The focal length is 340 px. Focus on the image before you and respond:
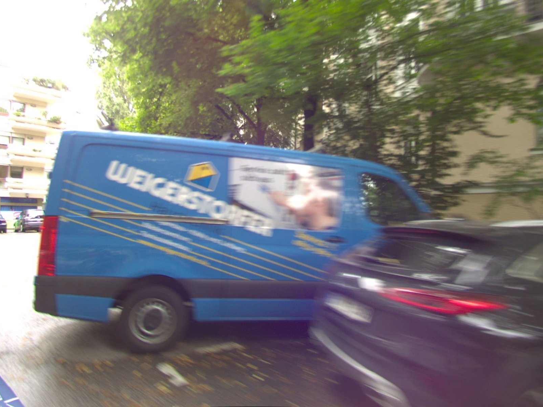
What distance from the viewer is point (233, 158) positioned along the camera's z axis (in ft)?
12.4

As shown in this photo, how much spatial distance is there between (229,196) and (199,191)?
1.09ft

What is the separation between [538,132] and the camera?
1011 cm

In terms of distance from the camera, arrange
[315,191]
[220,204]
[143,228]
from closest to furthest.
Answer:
[143,228] < [220,204] < [315,191]

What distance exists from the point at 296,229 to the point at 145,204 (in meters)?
1.65

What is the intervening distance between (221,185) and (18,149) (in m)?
31.8

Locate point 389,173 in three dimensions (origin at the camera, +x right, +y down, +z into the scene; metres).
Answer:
(1.48, -0.36, 4.36)

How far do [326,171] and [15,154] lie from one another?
31.9m

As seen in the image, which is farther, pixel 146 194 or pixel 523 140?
pixel 523 140

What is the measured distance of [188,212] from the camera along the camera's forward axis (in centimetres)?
353

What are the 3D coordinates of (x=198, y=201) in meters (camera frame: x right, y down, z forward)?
(-0.78, -0.02, 3.59)

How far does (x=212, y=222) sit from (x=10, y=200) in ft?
108

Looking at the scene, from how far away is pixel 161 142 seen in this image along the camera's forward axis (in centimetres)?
357

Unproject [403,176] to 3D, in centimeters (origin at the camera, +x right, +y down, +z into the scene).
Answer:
(167, -34, 439)

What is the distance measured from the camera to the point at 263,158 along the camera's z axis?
387 centimetres

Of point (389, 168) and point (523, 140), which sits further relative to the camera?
point (523, 140)

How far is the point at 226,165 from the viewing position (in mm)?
3739

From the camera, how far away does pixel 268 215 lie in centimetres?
378

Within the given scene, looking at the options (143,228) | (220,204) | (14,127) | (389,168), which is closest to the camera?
(143,228)

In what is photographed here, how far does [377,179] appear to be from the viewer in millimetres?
4176

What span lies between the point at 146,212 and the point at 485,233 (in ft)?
9.50

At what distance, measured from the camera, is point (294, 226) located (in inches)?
152

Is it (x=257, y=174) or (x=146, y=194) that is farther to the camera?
(x=257, y=174)
